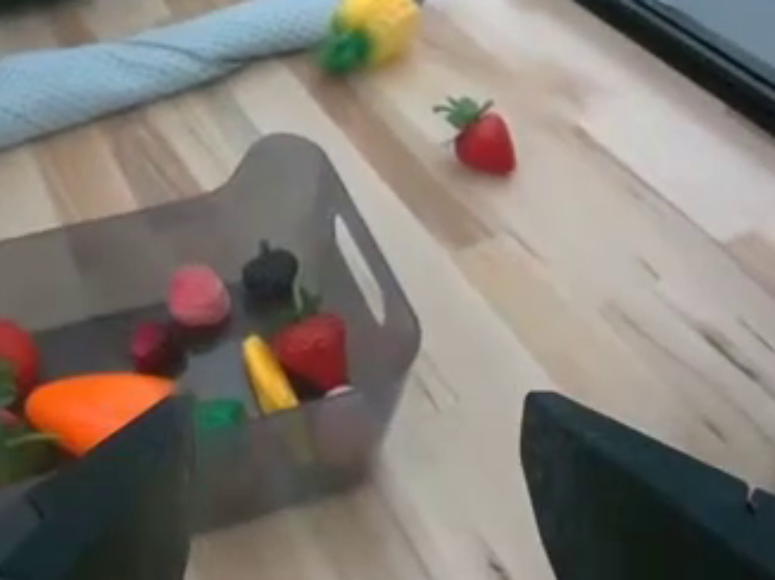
**Counting the orange carrot and the strawberry at (483,141), how many lie further left in the image than the strawberry at (483,141): none or one?**
One

**For a loop over y counting up from 0 in top-left-origin pixel coordinates, which is reached first, the strawberry at (483,141) or the orange carrot?**
The strawberry

**Suppose a light puff of air blows the strawberry at (483,141) slightly toward the camera's right. Do the strawberry at (483,141) and the orange carrot end up closer together or further apart?**
Further apart

**A horizontal line sweeps up the photo from the bottom edge. Which of the strawberry at (483,141) or the orange carrot does it touch first?**
The orange carrot

